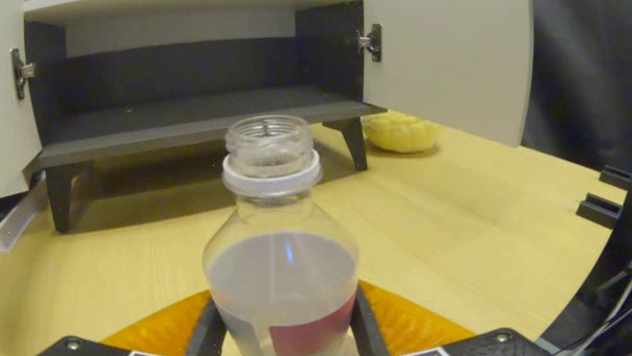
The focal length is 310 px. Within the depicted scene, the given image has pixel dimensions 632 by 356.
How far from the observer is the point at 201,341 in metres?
0.097

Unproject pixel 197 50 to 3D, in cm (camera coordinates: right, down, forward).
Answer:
(-22.6, -27.6, 50.9)

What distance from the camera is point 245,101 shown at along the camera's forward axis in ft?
1.556

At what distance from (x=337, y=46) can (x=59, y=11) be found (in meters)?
0.442

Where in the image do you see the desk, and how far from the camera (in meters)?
[489,236], 0.341 meters

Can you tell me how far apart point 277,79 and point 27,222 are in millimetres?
577

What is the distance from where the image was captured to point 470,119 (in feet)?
1.045

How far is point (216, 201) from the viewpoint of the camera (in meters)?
0.421

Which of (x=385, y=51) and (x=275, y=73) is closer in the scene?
(x=385, y=51)

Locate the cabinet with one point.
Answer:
(201, 6)

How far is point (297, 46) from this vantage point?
0.600m

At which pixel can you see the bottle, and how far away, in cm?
(282,274), 10.3 cm

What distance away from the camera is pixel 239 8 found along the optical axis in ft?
1.508

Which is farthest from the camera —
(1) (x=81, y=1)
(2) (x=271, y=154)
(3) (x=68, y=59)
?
(3) (x=68, y=59)

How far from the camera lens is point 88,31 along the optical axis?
0.376m

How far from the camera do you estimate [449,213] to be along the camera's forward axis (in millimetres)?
392

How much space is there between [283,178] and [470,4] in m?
0.328

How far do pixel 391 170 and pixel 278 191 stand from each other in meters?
0.439

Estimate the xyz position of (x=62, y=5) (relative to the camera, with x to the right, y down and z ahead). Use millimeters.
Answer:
(-272, -204, 193)

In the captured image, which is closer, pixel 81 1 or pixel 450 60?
pixel 81 1
